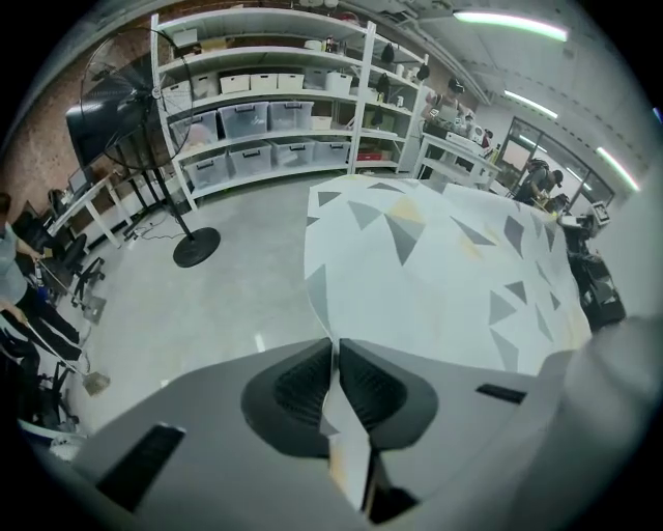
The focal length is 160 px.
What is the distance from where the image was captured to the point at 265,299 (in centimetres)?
80.3

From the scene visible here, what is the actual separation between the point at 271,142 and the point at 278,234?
3.727ft

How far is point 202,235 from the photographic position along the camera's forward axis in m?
1.035

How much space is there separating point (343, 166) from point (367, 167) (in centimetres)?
67.4

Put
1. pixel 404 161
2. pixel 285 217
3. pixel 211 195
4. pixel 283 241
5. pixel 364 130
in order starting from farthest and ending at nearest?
pixel 404 161 > pixel 364 130 > pixel 211 195 > pixel 285 217 > pixel 283 241

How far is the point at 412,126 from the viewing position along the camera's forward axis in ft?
5.753

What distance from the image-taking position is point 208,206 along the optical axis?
4.363 ft

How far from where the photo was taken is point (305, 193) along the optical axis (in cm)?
156.1

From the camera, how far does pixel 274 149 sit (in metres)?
1.376

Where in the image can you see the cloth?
[346, 441]

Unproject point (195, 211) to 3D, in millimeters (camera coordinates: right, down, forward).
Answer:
(-1460, -553, 1283)

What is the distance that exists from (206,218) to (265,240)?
2.518ft

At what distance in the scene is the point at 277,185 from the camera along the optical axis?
1650 millimetres

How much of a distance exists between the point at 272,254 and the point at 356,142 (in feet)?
5.735

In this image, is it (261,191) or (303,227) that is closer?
(303,227)

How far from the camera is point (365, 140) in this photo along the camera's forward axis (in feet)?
7.184

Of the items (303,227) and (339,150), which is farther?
(339,150)

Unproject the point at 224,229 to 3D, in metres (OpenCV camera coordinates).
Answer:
(-0.911, -0.282, 1.132)
